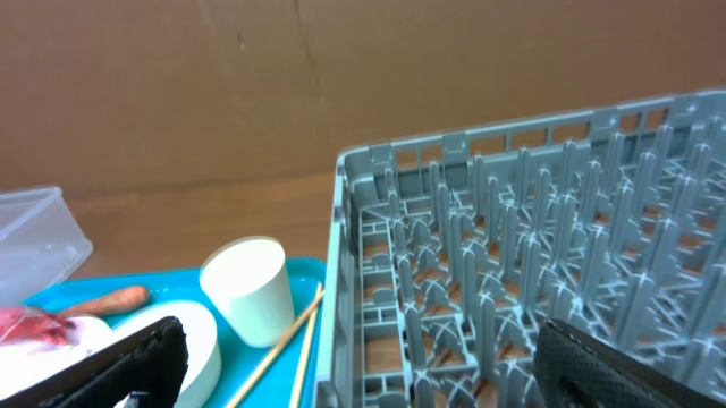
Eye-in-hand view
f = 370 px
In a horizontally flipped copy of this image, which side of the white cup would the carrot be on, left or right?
Right
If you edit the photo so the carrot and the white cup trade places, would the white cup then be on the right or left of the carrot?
Left
